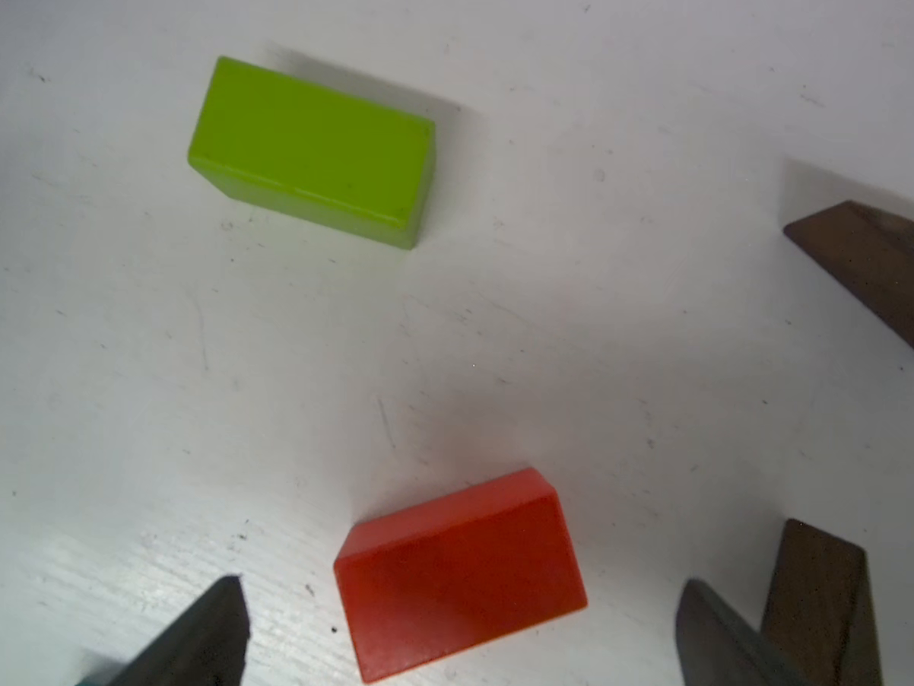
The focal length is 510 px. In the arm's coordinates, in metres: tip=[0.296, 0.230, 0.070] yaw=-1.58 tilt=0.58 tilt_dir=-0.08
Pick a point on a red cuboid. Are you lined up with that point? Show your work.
Red cuboid: at (461, 577)
Where the gripper would land: (442, 551)
Offset right in the picture ~ 0.005 m
Offset up in the picture ~ -0.006 m
Picture right, in the arm's axes = (cos(yaw), sin(yaw)) = (cos(-1.58), sin(-1.58)) = (-0.009, -1.000)
Picture up, in the arm's axes = (-sin(yaw), cos(yaw)) = (1.000, -0.009)
Move = offset right * picture right + offset up * picture up = 0.005 * (-0.009, -1.000) + (-0.006) * (1.000, -0.009) = (-0.006, -0.005) m
Goal = tip + move = (0.296, 0.230) + (-0.006, -0.005) = (0.290, 0.225) m
Length of the move = sqrt((-0.006)**2 + (-0.005)**2) = 0.008 m
Lined up (within 0.02 m)? 0.008 < 0.02, so yes
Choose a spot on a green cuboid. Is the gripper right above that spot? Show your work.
Green cuboid: at (314, 154)
Where the gripper would land: (442, 551)
Offset right in the picture ~ -0.036 m
Offset up in the picture ~ 0.095 m
Picture right, in the arm's axes = (cos(yaw), sin(yaw)) = (cos(-1.58), sin(-1.58)) = (-0.009, -1.000)
Picture up, in the arm's axes = (-sin(yaw), cos(yaw)) = (1.000, -0.009)
Move = offset right * picture right + offset up * picture up = -0.036 * (-0.009, -1.000) + 0.095 * (1.000, -0.009) = (0.095, 0.035) m
Goal = tip + move = (0.296, 0.230) + (0.095, 0.035) = (0.391, 0.265) m
Length of the move = sqrt(0.095**2 + 0.035**2) = 0.101 m
Lined up (within 0.02 m)? 0.101 >= 0.02, so no
